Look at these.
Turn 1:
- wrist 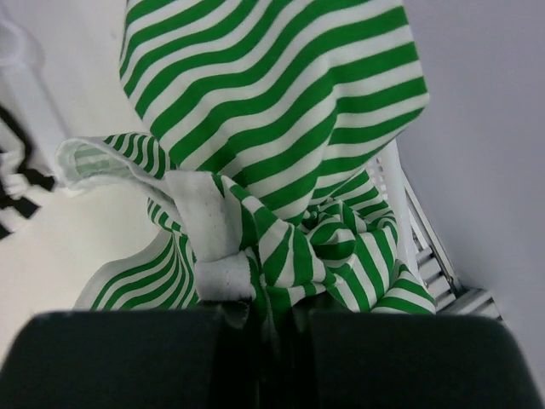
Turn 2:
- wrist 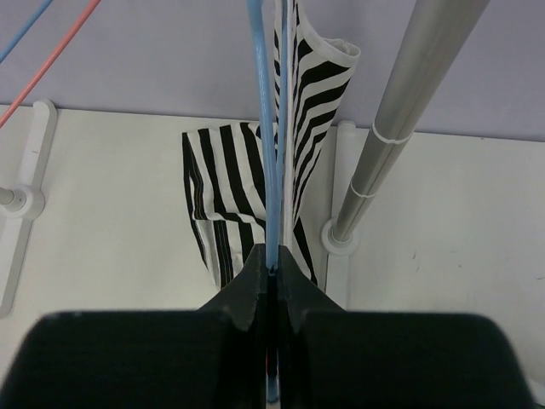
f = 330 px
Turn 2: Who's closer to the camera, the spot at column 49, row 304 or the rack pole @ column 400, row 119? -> The rack pole @ column 400, row 119.
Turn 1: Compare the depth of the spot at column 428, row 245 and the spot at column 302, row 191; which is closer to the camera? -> The spot at column 302, row 191.
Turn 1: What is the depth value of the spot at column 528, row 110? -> 31.5cm.
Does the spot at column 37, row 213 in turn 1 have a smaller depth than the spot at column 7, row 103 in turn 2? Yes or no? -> Yes.
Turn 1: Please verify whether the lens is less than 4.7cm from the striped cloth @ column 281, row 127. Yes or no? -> No.
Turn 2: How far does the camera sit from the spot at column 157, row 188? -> 55.1cm.
